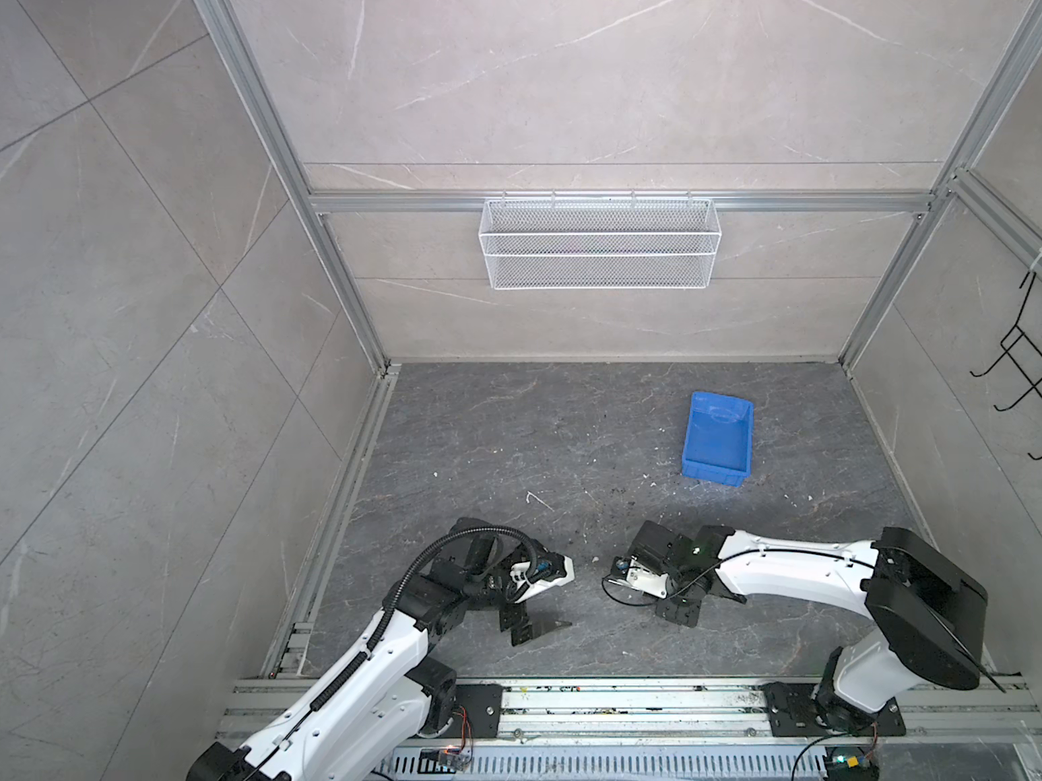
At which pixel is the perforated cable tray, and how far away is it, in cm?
(898, 762), 71.0 cm
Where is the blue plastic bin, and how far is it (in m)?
(717, 439), 1.086 m
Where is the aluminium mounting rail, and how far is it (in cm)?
(599, 713), 76.1 cm
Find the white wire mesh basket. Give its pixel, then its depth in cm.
(521, 252), 95.9 cm
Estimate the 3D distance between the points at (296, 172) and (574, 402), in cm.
69.7
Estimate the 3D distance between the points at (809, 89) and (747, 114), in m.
0.10
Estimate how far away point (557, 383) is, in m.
1.20
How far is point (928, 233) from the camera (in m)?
0.98
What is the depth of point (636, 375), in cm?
121.4
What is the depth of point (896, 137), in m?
0.87
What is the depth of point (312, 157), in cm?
88.5
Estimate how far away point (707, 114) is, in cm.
83.6
